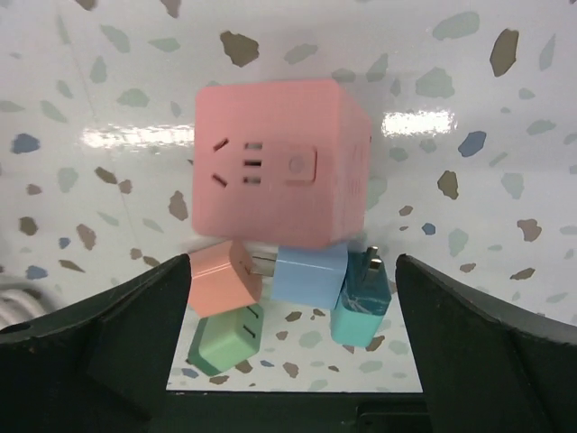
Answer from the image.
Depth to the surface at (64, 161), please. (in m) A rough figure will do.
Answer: 0.21m
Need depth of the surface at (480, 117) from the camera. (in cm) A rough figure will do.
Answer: 19cm
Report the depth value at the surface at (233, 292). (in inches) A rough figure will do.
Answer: 9in
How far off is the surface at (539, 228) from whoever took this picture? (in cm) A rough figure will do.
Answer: 22cm
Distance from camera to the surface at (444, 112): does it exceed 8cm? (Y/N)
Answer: Y
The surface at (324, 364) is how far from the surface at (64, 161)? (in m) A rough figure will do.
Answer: 0.24m
